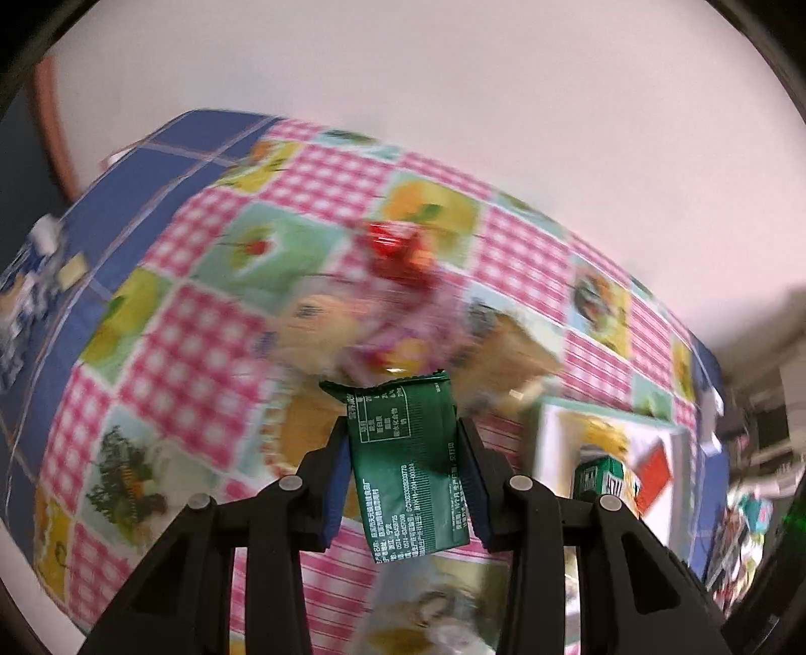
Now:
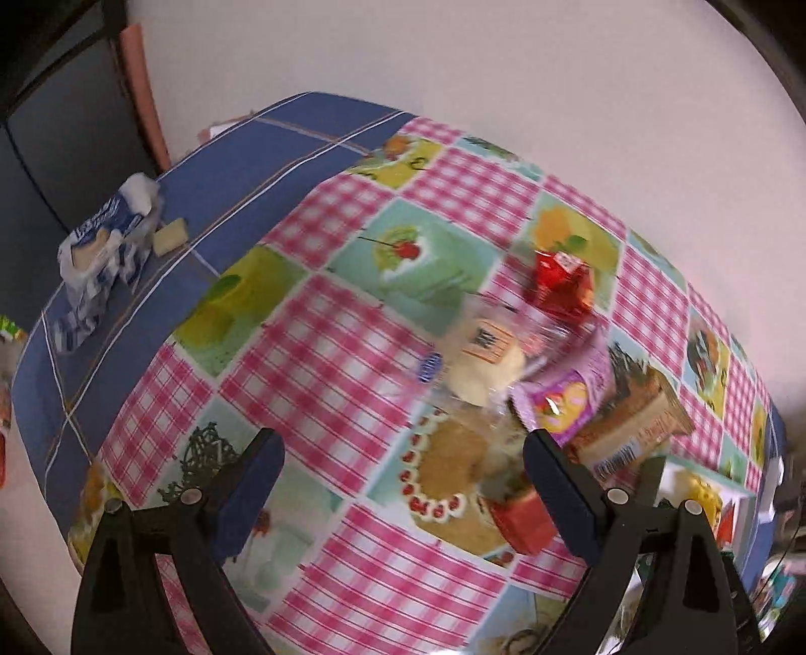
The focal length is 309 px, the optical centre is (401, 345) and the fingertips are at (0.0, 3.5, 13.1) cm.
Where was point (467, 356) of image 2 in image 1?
[291, 329]
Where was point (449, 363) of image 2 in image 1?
[281, 339]
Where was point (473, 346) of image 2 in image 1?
[295, 320]
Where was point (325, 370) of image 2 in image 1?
[193, 364]
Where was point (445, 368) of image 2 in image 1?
[280, 344]
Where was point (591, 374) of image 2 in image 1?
[428, 329]
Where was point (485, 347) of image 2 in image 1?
[306, 318]
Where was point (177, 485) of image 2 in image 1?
[98, 487]
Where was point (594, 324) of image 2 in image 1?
[439, 283]
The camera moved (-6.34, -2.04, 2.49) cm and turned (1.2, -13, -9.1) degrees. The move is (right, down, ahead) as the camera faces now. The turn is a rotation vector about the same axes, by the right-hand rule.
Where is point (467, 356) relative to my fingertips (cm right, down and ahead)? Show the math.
Same point in image 1: (291, 329)
Lens distortion: small
Without the rotation = (291, 329) rotated by (-1.2, 13, 9.1) degrees = (368, 325)
Shift in x = 368 - 467 = -99 px
Pixels from centre = 368 - 401 = -33 px
Depth = (focal length * move right - pixels from centre * move ahead) / shift = (309 * (-6.34) - (-33) * 2.49) / (-99) = (-1959.06 - (-82.17)) / (-99) = -1876.89 / (-99) = 19.0 cm
Right of the camera = (x - centre x) * depth / focal length = (467 - 401) * 19.0 / 309 = 4.1 cm
Down from the camera = (y - centre y) * depth / focal length = (356 - 345) * 19.0 / 309 = 0.7 cm
From the fingertips = (right, down, depth) - fingertips = (4.1, 0.7, 19.0) - (0.0, 3.5, 13.1) = (4.1, -2.8, 5.9) cm
Is that point where the fingertips would close? no
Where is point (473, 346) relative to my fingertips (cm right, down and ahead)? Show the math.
Same point in image 1: (295, 320)
Lens distortion: small
Without the rotation = (295, 320) rotated by (-1.2, 13, 9.1) degrees = (373, 317)
Shift in x = 373 - 473 = -100 px
Pixels from centre = 373 - 401 = -28 px
Depth = (focal length * move right - pixels from centre * move ahead) / shift = (309 * (-6.34) - (-28) * 2.49) / (-100) = (-1959.06 - (-69.72)) / (-100) = -1889.34 / (-100) = 18.9 cm
Right of the camera = (x - centre x) * depth / focal length = (473 - 401) * 18.9 / 309 = 4.4 cm
Down from the camera = (y - centre y) * depth / focal length = (346 - 345) * 18.9 / 309 = 0.1 cm
From the fingertips = (right, down, depth) - fingertips = (4.4, 0.1, 18.9) - (0.0, 3.5, 13.1) = (4.4, -3.4, 5.8) cm
Is that point where the fingertips would close? no
